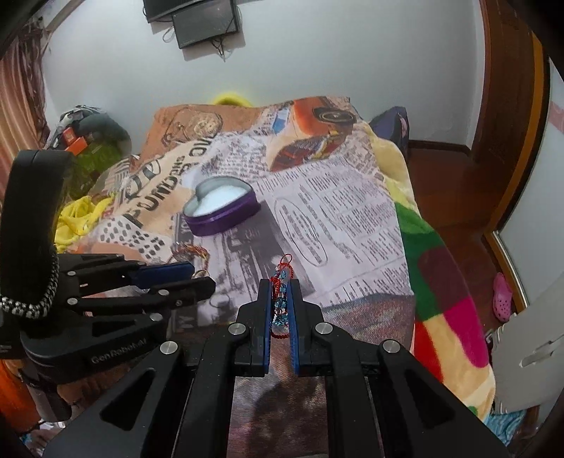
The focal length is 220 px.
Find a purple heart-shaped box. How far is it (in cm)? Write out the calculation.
Pixel: (224, 218)
Edges: (186, 221), (250, 186)
Span in pixels = sqrt((250 - 186)^2 + (221 - 186)^2) = 73 px
True span ≈ 9.8 cm
Distance = focal length * true span / span in pixels = 220 * 9.8 / 73 = 29.5 cm
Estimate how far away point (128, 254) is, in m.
0.233
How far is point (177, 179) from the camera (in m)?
0.356
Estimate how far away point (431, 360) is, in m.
0.123
